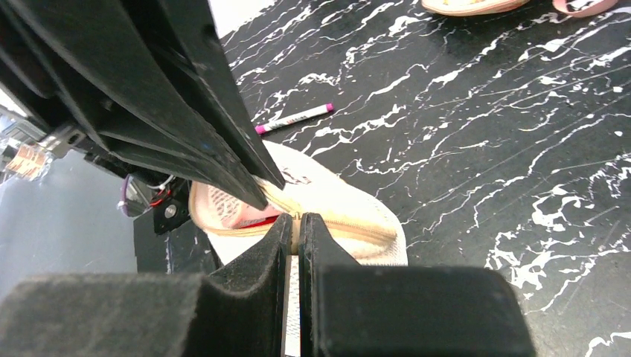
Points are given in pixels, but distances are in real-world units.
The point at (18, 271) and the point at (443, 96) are 0.747 m apart.
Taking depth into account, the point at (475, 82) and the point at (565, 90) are 0.083 m apart.
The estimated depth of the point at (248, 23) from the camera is 0.615 m.
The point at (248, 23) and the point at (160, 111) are 0.583 m apart.
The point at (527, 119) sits 0.319 m from the camera.
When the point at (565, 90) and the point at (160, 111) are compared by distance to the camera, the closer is the point at (160, 111).
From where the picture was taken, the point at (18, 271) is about 0.565 m away.
